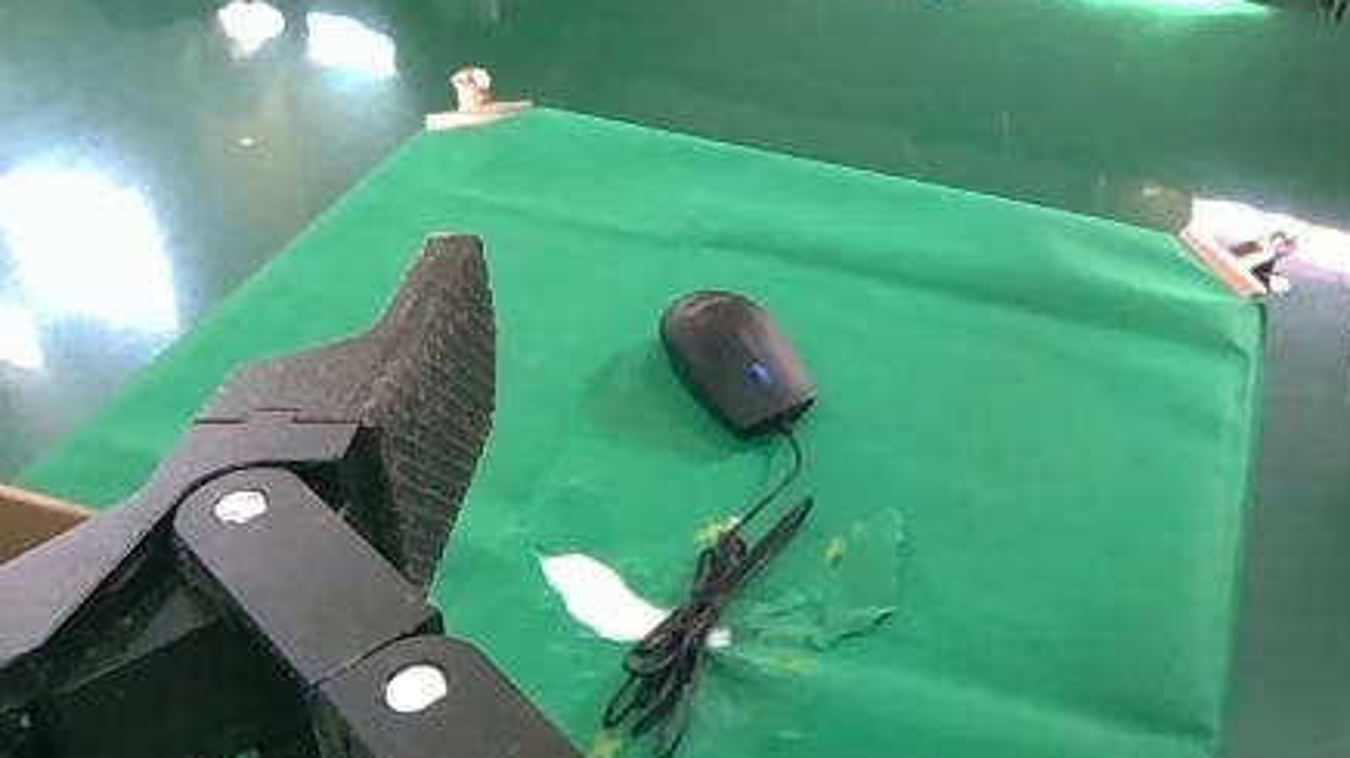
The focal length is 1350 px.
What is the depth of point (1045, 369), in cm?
77.9
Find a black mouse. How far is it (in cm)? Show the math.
Position in the image: (738, 363)
Opposite edges: (691, 387), (784, 331)
Apparent size = √((784 − 691)² + (387 − 331)²) = 109 px
Physical size ≈ 6.0 cm
Depth = focal length × physical size / apparent size = 1350 × 6.0 / 109 = 74.3 cm
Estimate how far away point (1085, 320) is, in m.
0.82
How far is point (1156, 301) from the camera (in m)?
0.84
